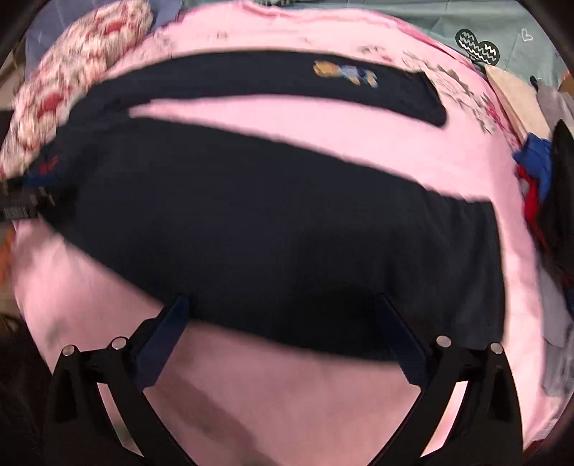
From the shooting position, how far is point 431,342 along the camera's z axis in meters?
0.064

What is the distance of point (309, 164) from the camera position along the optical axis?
5.94 inches

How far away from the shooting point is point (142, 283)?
0.113 m

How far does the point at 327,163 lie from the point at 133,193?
0.487 ft

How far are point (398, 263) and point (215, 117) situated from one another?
0.199 meters

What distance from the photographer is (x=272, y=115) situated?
0.184m

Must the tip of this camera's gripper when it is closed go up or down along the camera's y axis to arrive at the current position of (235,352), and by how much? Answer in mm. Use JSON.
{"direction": "down", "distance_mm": 24}

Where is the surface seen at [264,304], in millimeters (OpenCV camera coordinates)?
(-10, 38, 112)

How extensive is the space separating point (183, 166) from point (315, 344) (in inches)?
5.83

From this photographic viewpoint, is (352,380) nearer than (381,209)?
Yes

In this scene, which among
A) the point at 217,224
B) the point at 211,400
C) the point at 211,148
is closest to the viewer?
the point at 211,400

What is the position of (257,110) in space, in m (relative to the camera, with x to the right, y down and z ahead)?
(-0.025, -0.119, 0.188)

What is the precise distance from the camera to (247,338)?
104 millimetres

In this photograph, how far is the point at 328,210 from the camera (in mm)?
134

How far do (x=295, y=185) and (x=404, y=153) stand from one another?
10.8 cm

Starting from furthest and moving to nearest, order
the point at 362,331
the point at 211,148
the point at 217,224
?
the point at 211,148 > the point at 217,224 > the point at 362,331

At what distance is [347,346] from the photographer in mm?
103

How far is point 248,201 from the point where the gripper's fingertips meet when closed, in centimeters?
6.1

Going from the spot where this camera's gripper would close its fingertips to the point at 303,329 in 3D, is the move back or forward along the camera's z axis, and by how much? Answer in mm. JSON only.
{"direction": "back", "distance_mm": 22}

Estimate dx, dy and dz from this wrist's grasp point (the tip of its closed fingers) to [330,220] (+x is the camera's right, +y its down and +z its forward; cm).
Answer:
(2.7, -4.4, 0.2)

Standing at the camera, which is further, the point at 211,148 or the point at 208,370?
the point at 211,148

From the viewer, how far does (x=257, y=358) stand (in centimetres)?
9.8

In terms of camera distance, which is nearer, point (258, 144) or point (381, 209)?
point (381, 209)

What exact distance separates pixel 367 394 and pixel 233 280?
0.320 ft

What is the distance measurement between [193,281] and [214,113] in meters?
0.164

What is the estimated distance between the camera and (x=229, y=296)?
0.372ft

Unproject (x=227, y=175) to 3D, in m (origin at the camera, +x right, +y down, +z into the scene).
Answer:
(-0.039, -0.040, 0.144)
